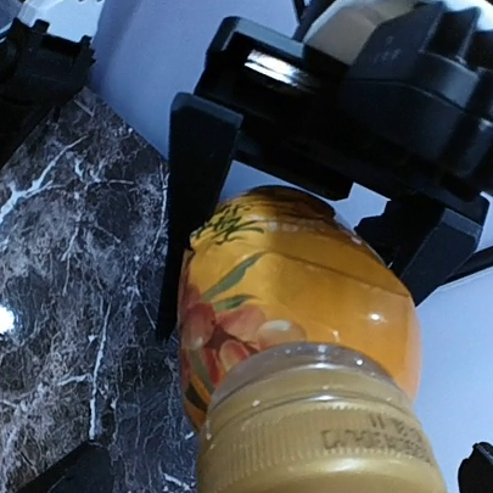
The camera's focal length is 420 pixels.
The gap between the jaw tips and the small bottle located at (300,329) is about 1.8 in.
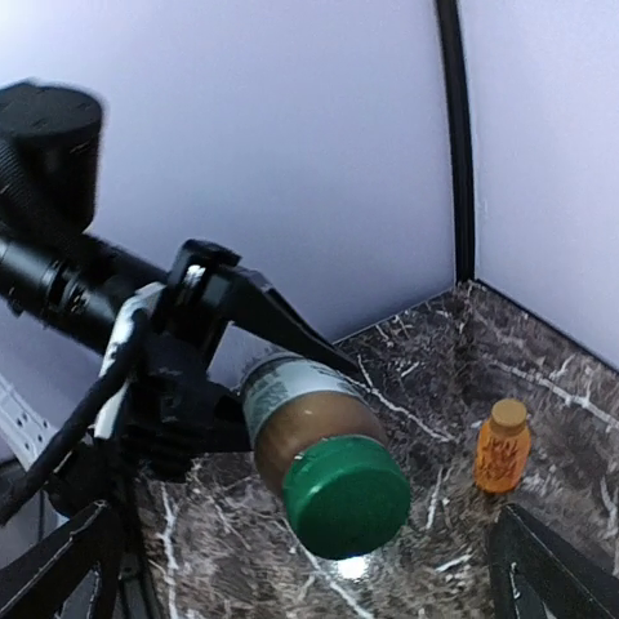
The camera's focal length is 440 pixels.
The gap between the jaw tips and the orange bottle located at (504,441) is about 15.7 in.
